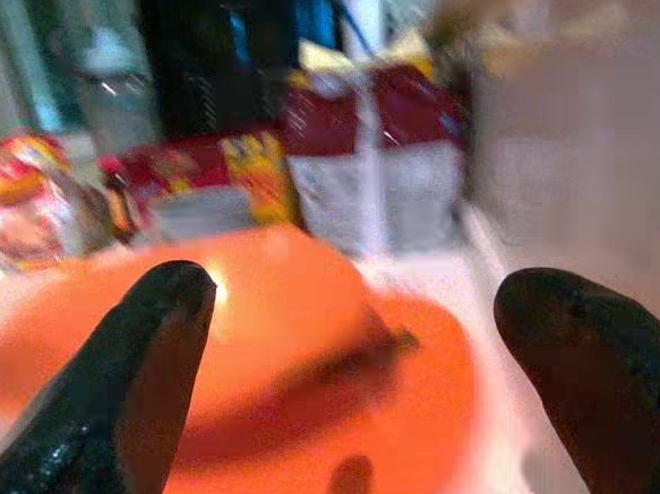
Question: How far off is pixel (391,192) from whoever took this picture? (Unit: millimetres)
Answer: roughly 392 mm

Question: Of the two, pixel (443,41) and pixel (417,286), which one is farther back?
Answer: pixel (443,41)

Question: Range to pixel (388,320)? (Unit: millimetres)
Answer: roughly 264 mm

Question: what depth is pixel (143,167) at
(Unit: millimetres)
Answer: roughly 458 mm

